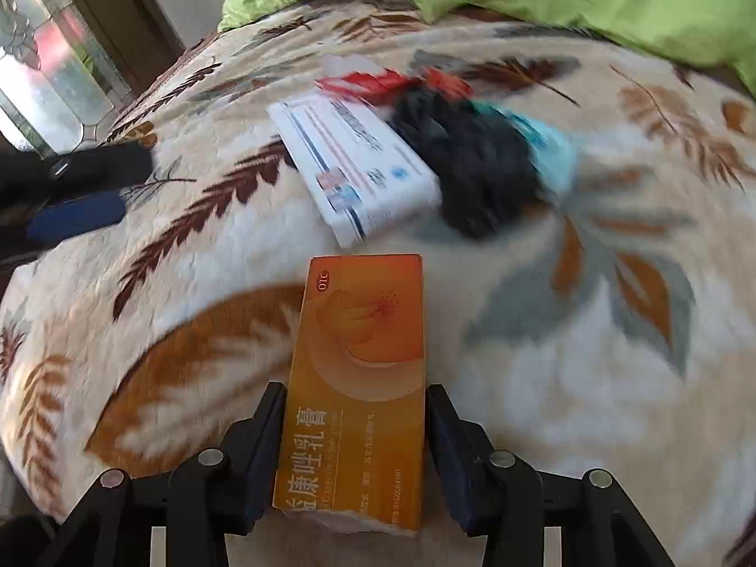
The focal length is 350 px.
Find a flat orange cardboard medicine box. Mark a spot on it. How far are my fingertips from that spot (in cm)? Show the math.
Where the fingertips would meet: pixel (356, 395), depth ≈ 12.9 cm
Flat orange cardboard medicine box: pixel (360, 390), depth ≈ 10.8 cm
Forward = object depth - fingertip depth = 10.8 - 12.9 = -2.1 cm
Right of the fingertips ≈ 0.1 cm
Down from the fingertips ≈ -0.8 cm
Total distance = √(forward² + right² + down²) = √((-2.1)² + 0.1² + (-0.8)²) = 2.2 cm
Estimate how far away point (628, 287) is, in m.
0.124
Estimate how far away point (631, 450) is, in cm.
9.1
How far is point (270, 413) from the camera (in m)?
0.099
